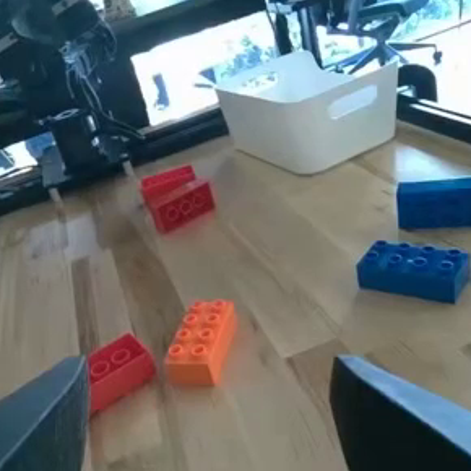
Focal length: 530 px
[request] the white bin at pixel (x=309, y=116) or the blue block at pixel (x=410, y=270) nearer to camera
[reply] Should be the blue block.
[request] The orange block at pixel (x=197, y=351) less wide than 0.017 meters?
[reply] no
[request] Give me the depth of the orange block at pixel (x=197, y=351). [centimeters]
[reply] Roughly 33.9 centimeters.
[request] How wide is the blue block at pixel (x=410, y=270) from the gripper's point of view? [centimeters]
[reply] 3.4 centimeters or so.
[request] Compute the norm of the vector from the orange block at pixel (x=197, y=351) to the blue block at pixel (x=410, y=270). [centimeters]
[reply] It's about 14.9 centimeters.
